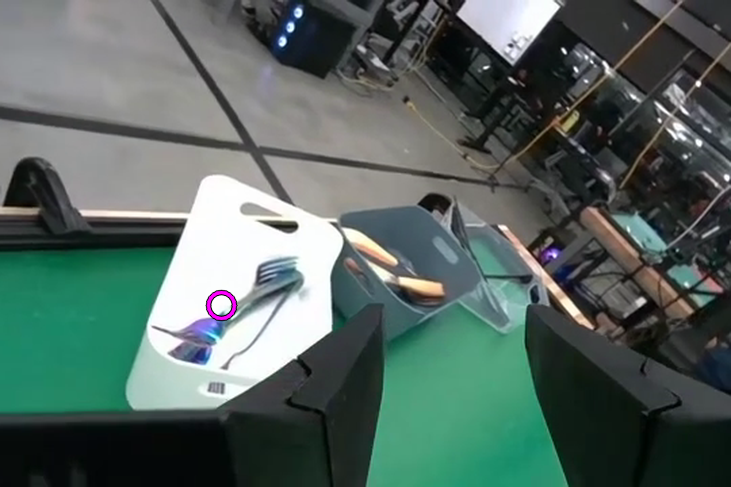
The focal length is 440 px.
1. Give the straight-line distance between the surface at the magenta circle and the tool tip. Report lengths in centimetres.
30.6 cm
